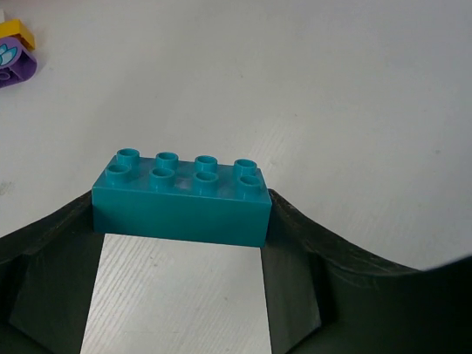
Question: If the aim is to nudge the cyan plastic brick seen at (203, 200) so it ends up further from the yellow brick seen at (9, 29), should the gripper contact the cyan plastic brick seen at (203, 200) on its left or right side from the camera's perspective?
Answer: Left

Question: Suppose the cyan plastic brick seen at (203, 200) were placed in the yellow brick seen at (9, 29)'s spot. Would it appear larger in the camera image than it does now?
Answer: No

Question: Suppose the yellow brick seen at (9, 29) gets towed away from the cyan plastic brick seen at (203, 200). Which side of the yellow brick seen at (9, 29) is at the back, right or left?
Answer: Right

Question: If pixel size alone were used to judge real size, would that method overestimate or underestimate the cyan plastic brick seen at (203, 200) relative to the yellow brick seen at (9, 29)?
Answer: Overestimate

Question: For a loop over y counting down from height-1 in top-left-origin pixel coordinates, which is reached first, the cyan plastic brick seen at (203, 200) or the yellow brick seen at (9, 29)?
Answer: The cyan plastic brick

